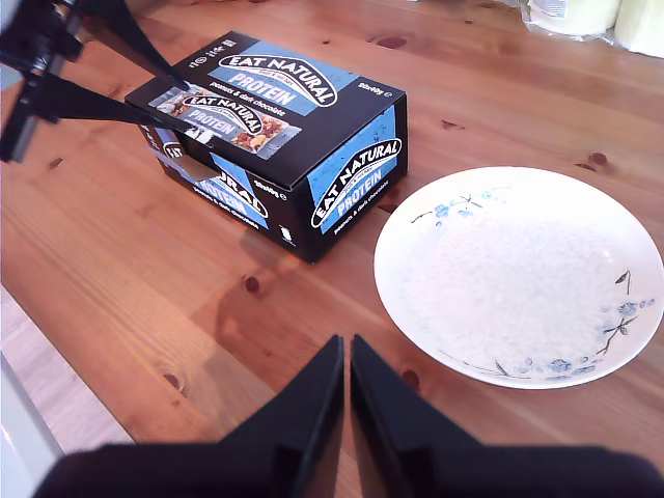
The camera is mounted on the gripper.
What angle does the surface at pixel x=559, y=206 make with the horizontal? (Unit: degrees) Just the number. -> 47
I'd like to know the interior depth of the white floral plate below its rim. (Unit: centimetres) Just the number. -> 3
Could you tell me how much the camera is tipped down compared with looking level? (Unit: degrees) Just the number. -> 50
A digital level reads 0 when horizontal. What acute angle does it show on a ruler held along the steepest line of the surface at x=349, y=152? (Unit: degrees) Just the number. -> 89
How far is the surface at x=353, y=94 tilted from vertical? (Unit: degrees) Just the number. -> 88
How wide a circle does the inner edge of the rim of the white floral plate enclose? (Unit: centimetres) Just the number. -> 18
